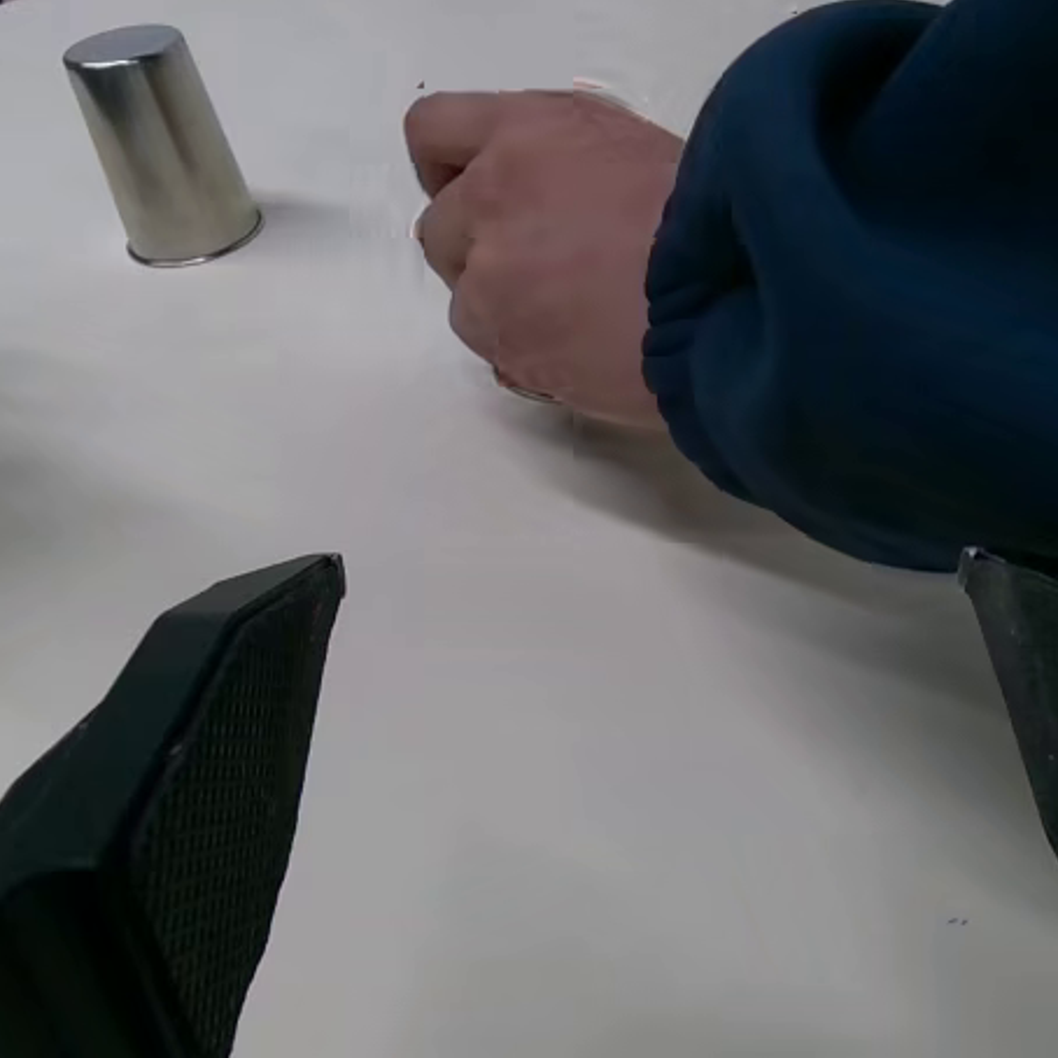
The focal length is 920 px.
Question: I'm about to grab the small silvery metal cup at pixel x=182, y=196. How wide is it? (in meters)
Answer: 0.048

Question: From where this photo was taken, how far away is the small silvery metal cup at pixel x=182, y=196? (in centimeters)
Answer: 36.0

